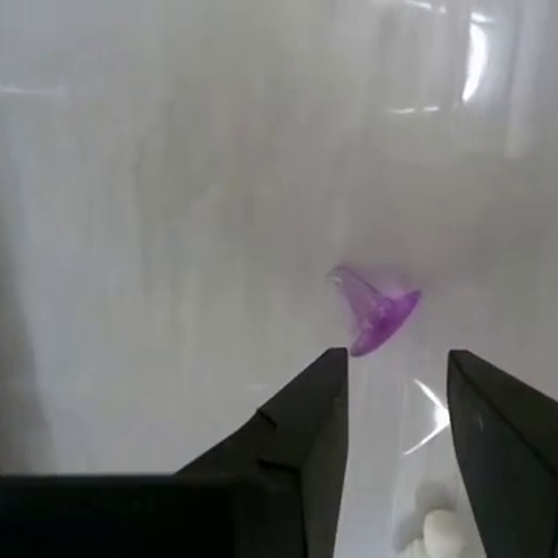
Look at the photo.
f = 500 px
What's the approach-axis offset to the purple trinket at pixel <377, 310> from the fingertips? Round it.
Estimated 3 centimeters.

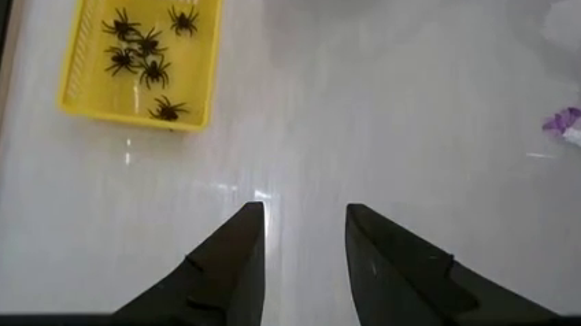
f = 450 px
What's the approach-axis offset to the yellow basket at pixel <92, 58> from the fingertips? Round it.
Estimated 29 centimeters.

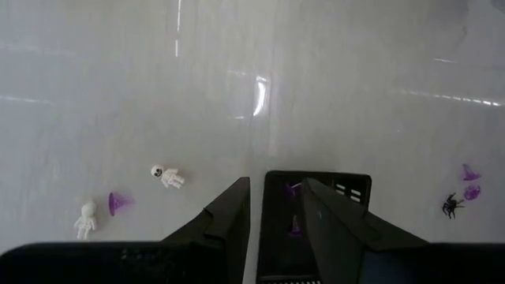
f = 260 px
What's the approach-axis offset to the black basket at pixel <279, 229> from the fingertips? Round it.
Estimated 15 centimeters.

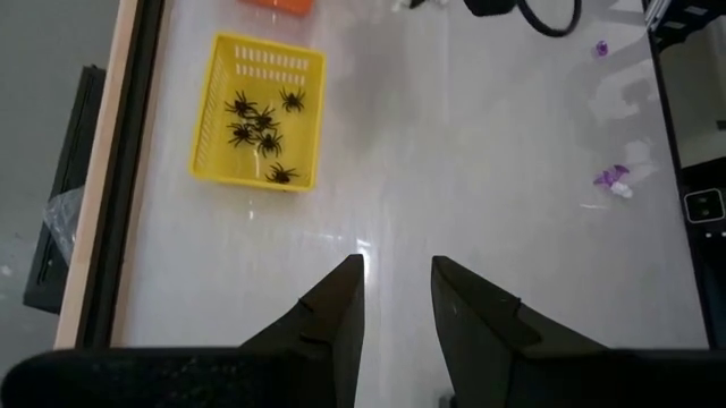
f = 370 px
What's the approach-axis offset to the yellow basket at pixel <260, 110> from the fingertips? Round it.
Estimated 32 centimeters.

